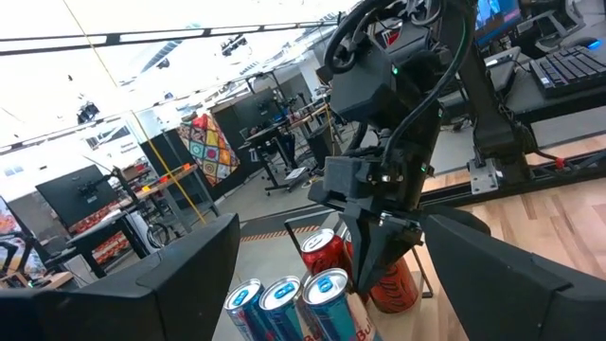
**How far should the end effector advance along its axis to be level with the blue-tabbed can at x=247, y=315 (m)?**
Around 0.184 m.

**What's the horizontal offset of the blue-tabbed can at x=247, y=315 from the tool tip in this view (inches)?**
Left by 3.1 in.

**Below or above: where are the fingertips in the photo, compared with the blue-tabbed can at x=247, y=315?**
Above.

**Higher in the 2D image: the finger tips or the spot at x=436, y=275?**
The finger tips.

